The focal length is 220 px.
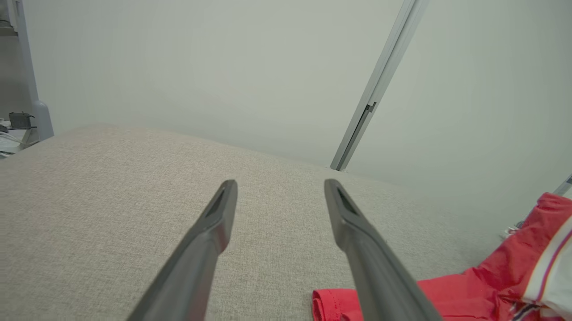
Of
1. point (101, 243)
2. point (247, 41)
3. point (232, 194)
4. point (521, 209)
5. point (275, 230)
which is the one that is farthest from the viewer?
point (521, 209)

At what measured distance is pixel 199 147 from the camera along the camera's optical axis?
0.41 metres

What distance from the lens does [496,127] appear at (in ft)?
2.51

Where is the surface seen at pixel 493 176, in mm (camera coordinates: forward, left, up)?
(867, -847, -30)

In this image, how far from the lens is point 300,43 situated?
0.61 m

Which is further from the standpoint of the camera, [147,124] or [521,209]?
[521,209]

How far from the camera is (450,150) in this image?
0.81 meters

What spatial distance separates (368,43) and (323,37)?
0.13 meters

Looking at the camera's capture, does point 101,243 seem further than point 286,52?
No

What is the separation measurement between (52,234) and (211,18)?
592mm

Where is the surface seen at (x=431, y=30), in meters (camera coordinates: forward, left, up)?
(0.616, -0.419, 0.404)

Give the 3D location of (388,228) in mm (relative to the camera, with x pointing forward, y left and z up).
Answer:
(334, -157, -91)

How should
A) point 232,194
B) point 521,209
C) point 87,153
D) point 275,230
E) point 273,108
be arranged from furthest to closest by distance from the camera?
point 521,209
point 273,108
point 87,153
point 275,230
point 232,194

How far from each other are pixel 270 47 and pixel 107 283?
2.052 feet

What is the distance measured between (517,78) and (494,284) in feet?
2.59

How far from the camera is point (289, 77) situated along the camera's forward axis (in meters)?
0.65

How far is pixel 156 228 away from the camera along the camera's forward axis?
22.1cm

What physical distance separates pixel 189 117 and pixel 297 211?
54.6 cm

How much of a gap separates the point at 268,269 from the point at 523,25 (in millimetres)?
986

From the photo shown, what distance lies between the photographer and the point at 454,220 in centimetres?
43.4

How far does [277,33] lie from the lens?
0.59 m

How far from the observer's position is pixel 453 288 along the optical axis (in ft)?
0.82
